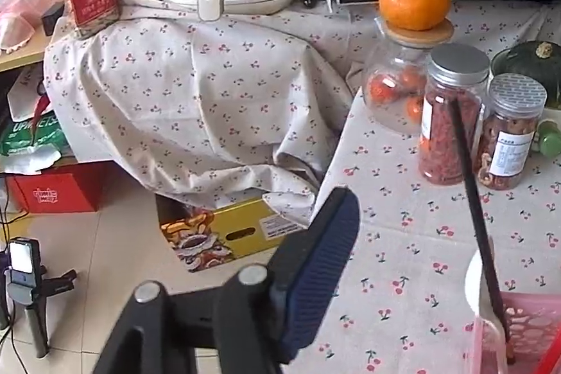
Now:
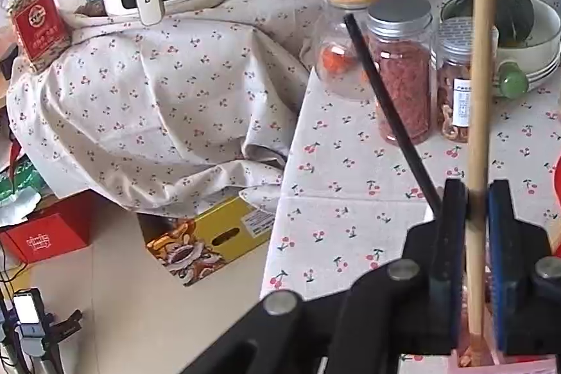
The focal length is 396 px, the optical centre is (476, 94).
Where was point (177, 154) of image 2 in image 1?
[209, 147]
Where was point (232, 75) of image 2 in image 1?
[278, 84]
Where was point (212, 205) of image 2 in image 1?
[233, 202]
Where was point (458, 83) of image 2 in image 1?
[503, 136]
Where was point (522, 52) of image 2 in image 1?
out of view
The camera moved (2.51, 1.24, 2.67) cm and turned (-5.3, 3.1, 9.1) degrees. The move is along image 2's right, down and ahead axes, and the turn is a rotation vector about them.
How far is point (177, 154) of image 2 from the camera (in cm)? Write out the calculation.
Same point in image 1: (209, 147)
Lens distortion: too large to triangulate
Depth ≈ 45.9 cm
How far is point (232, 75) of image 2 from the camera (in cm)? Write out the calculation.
Same point in image 1: (278, 84)
Lens distortion: too large to triangulate
Depth ≈ 47.1 cm
